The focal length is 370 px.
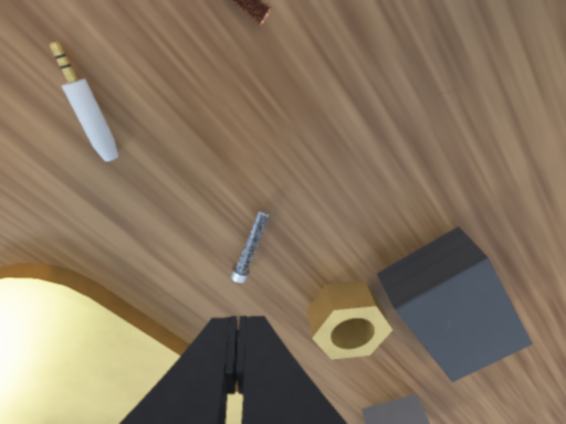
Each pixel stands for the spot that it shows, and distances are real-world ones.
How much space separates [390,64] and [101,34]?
111 millimetres

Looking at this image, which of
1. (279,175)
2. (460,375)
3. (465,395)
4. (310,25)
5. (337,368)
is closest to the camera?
(310,25)

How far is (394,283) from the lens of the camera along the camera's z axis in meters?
0.192

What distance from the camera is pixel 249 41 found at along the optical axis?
13.9cm

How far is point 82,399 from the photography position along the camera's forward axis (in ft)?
0.755

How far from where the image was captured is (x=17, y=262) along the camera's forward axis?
0.585ft

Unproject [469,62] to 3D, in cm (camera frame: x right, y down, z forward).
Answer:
(7.7, -6.2, 15.1)

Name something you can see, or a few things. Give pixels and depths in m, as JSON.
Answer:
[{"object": "plug", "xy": [85, 107], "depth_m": 0.137}, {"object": "box", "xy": [456, 305], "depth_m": 0.182}, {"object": "bolt", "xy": [249, 247], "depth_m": 0.179}, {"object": "nut", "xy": [353, 330], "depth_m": 0.214}]

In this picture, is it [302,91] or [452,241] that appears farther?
[452,241]

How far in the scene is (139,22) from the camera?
13.2 cm

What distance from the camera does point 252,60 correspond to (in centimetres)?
14.2

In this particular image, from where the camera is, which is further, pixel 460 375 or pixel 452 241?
pixel 460 375

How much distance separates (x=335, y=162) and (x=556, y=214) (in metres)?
0.128

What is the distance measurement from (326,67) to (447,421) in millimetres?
291

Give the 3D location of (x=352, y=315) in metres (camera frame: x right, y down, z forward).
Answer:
(0.036, 0.054, 0.191)

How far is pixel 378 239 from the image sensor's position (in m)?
0.193

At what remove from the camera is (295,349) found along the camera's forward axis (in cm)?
23.1

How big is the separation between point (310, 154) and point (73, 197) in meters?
0.108
